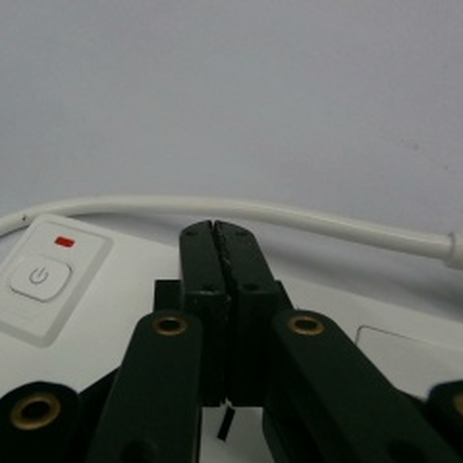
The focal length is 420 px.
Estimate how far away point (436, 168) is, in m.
0.16
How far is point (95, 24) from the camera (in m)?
0.29
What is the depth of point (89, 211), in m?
0.17
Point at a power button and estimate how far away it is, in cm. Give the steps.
Location: (39, 276)
Opposite edges: (32, 298), (47, 256)
Size in the image = sqrt((47 - 32)**2 + (298 - 256)**2) = 45 px
True size ~ 1.3 cm
Depth = focal length * true size / size in the image = 420 * 1.3 / 45 = 12.1 cm
